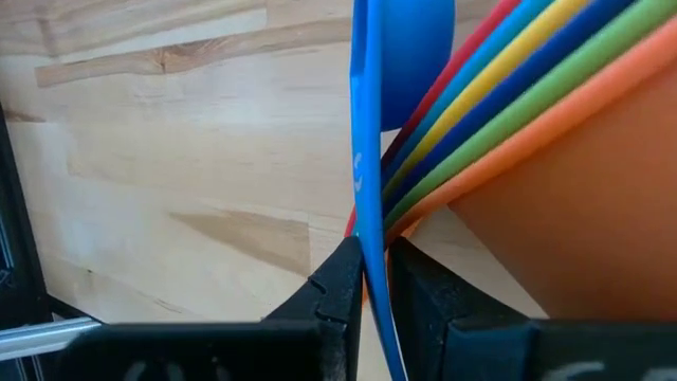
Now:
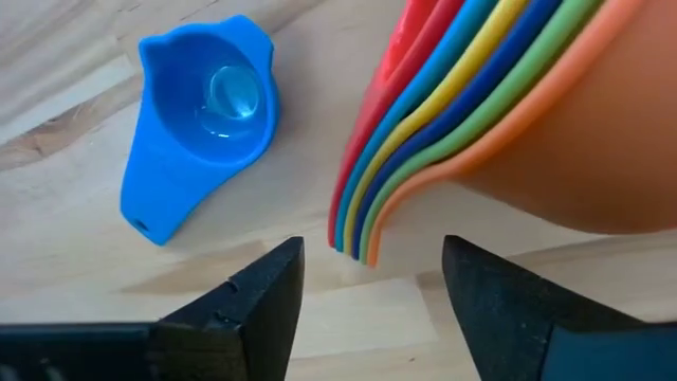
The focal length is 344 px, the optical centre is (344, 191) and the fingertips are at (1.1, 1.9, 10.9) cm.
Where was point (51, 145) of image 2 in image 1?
[173, 65]
